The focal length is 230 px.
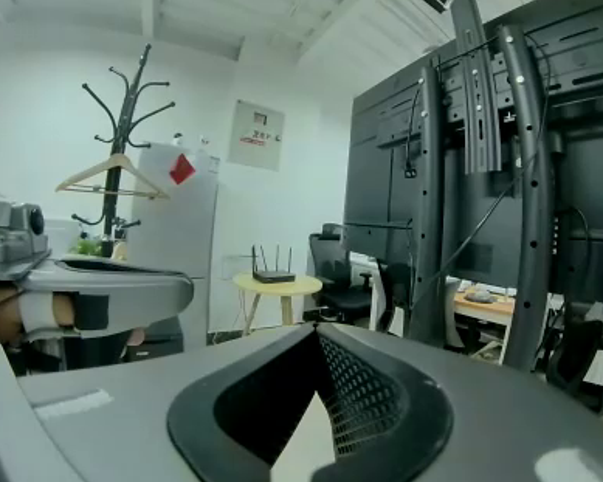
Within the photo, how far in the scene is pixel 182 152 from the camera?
4.392 feet

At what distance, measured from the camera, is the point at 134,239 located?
4.133 feet

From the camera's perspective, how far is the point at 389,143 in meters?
0.600

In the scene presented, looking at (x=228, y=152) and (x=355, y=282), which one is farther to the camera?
(x=355, y=282)

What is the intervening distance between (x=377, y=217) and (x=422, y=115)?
1.244ft

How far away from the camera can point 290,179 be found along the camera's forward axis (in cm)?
213.8

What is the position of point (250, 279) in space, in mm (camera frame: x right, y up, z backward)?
(-329, -252, -1498)

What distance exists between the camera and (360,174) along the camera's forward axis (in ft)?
2.791

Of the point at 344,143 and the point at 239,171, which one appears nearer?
the point at 239,171

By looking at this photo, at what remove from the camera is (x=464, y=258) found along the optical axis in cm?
44.4

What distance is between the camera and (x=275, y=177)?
6.764ft

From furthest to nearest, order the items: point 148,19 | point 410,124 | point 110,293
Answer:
point 148,19, point 410,124, point 110,293

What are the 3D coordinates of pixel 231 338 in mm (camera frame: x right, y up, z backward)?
(-617, -872, -2000)

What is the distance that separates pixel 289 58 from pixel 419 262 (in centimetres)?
249.1

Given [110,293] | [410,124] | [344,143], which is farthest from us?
[344,143]

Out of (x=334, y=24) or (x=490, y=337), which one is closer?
(x=334, y=24)

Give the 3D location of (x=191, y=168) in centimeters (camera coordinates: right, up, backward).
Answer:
(-71.8, 45.7, -139.4)

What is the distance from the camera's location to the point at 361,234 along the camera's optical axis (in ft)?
2.603

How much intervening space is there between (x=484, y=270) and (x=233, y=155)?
191.5 centimetres

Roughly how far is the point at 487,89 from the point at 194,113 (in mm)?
2162

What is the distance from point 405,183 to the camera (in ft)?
2.117

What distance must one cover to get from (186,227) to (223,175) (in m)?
0.619

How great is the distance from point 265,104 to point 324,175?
0.948 m
